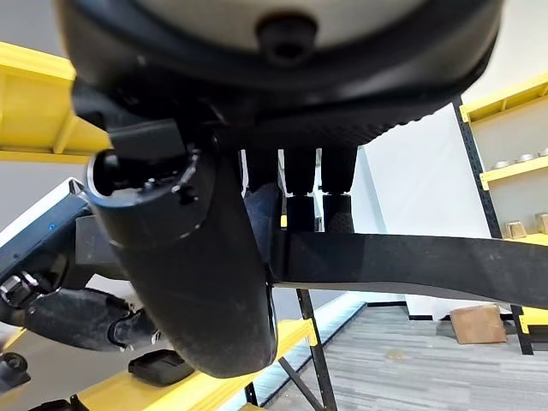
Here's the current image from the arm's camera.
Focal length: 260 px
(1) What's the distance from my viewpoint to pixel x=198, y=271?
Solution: It's about 6.4 cm away.
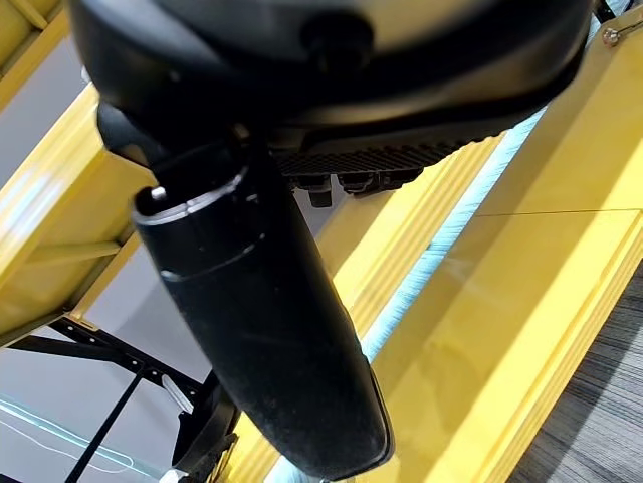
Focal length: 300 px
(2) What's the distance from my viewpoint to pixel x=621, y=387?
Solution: It's about 56.0 cm away.
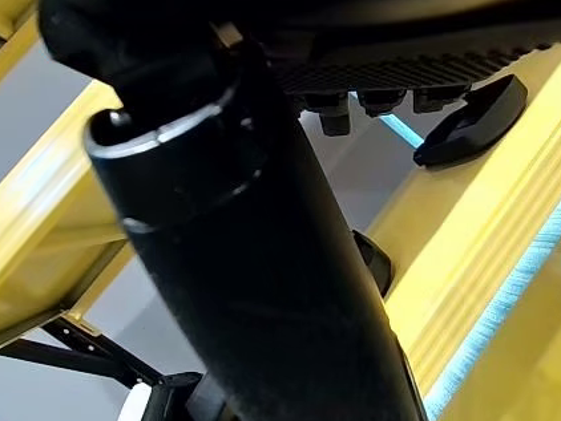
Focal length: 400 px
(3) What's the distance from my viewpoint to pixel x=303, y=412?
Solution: It's about 7.3 cm away.
